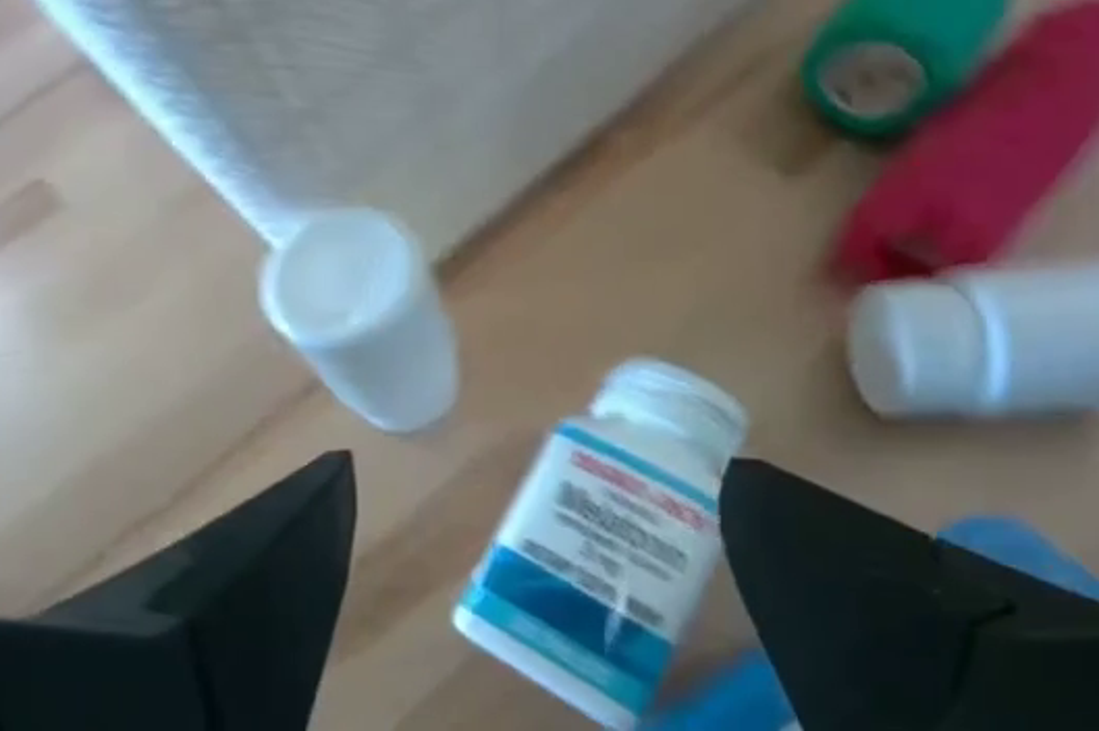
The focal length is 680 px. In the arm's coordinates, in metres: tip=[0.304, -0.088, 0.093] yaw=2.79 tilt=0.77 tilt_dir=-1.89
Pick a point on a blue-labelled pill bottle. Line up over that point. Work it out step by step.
Blue-labelled pill bottle: pixel (607, 534)
Spot straight below the gripper: (530, 537)
Offset right in the picture ~ 0.018 m
Offset up in the picture ~ 0.000 m
Picture right, in the arm's axes = (cos(yaw), sin(yaw)) = (cos(2.79), sin(2.79)) = (-0.939, 0.344)
Picture up, in the arm's axes = (-sin(yaw), cos(yaw)) = (-0.344, -0.939)
Move = offset right * picture right + offset up * picture up = 0.018 * (-0.939, 0.344) + 0.000 * (-0.344, -0.939) = (-0.017, 0.006) m
Goal = tip + move = (0.304, -0.088) + (-0.017, 0.006) = (0.287, -0.082) m
Distance to move = sqrt((-0.017)**2 + 0.006**2) = 0.018 m
Lined up before moving (within 0.02 m)? 0.018 < 0.02, so yes
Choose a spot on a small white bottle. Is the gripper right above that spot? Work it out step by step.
Small white bottle: pixel (358, 316)
Spot straight below the gripper: (530, 537)
Offset right in the picture ~ -0.036 m
Offset up in the picture ~ 0.041 m
Picture right, in the arm's axes = (cos(yaw), sin(yaw)) = (cos(2.79), sin(2.79)) = (-0.939, 0.344)
Picture up, in the arm's axes = (-sin(yaw), cos(yaw)) = (-0.344, -0.939)
Move = offset right * picture right + offset up * picture up = -0.036 * (-0.939, 0.344) + 0.041 * (-0.344, -0.939) = (0.020, -0.051) m
Goal = tip + move = (0.304, -0.088) + (0.020, -0.051) = (0.324, -0.139) m
Distance to move = sqrt(0.020**2 + (-0.051)**2) = 0.055 m
Lined up (within 0.02 m)? 0.055 >= 0.02, so no
